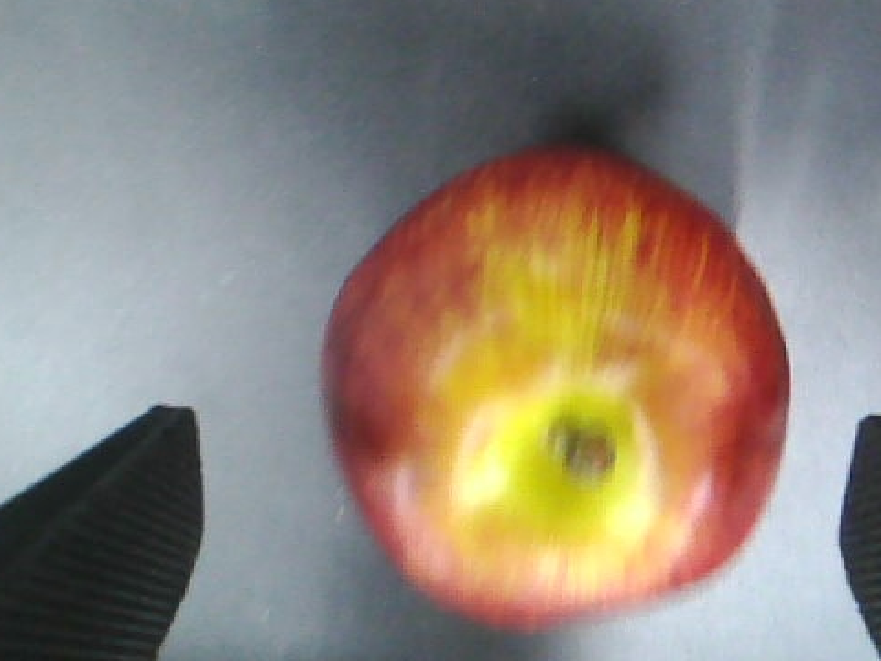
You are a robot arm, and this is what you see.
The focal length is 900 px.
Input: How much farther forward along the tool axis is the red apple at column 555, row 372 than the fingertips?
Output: About 0.011 metres.
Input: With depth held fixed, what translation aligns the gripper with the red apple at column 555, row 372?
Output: Right 0.004 metres, up 0.010 metres.
